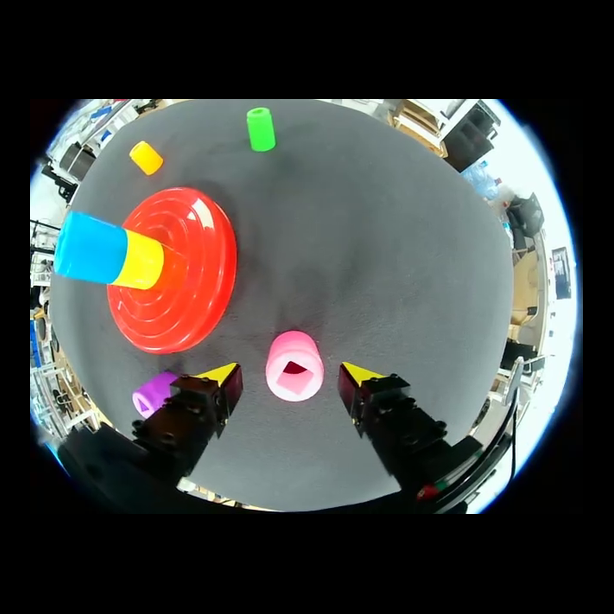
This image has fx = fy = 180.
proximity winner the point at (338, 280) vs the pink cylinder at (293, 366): The pink cylinder at (293, 366)
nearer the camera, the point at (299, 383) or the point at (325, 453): The point at (299, 383)
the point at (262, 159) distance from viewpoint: 154 mm
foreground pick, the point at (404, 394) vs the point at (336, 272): The point at (404, 394)
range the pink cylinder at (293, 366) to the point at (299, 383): 11 mm
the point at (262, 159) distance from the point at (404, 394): 234 mm
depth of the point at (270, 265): 154 mm
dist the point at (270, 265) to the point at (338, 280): 59 mm
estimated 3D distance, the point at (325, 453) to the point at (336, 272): 203 mm
